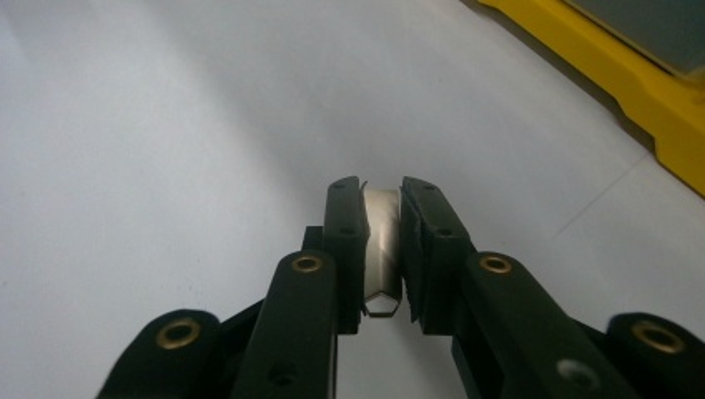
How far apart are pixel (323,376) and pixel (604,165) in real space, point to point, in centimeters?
17.2 cm.
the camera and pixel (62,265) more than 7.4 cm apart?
Yes.
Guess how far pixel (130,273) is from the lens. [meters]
0.136 m.
